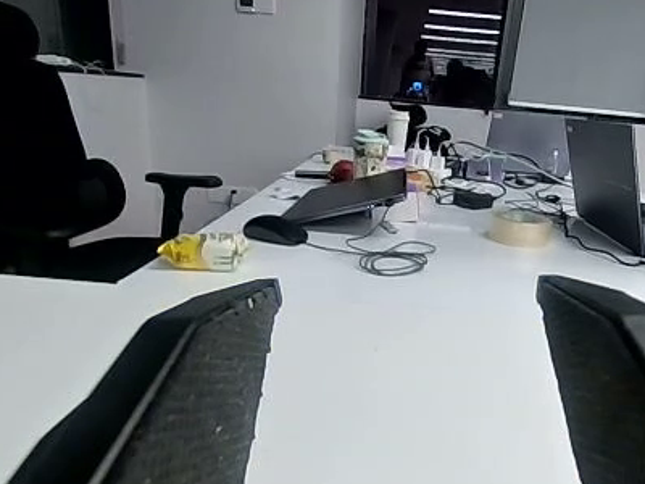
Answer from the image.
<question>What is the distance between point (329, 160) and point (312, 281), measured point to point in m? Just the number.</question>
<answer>0.941</answer>
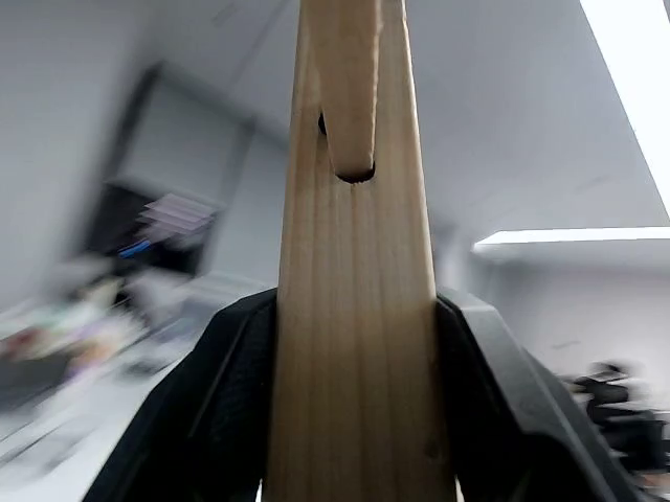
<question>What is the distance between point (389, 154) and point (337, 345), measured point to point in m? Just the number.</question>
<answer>0.054</answer>
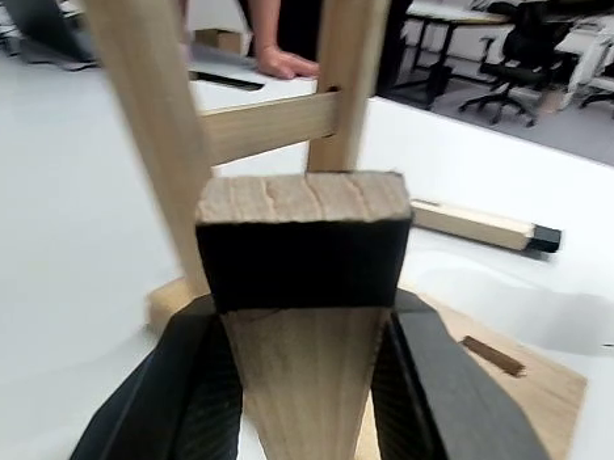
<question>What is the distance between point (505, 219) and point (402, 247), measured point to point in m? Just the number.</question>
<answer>0.375</answer>
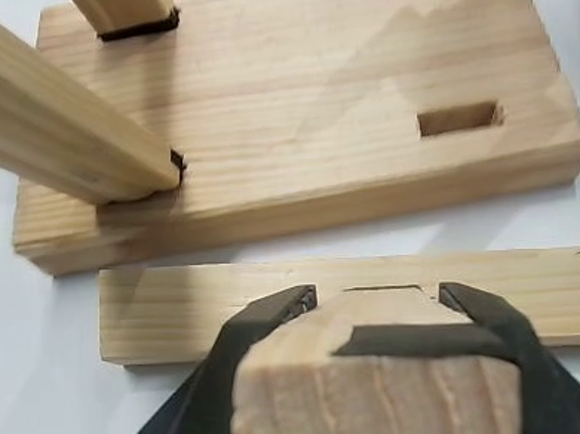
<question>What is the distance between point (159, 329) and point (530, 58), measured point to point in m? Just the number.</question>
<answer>0.183</answer>
